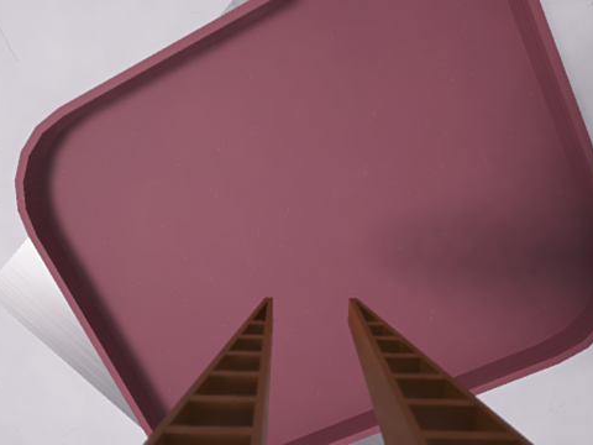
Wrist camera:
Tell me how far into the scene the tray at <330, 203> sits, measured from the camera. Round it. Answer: 26 centimeters
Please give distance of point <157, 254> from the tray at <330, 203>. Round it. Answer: 12 centimeters
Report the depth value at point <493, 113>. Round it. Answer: 25 centimeters
